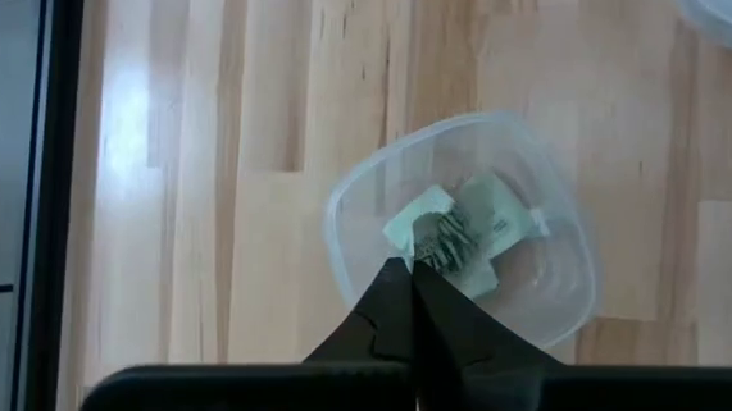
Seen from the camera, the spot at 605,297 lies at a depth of 17.4 centimeters.
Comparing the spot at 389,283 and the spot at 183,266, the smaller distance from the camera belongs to the spot at 389,283.
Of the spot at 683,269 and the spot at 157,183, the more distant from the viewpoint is the spot at 157,183.
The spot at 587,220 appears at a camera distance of 17.7 centimeters.
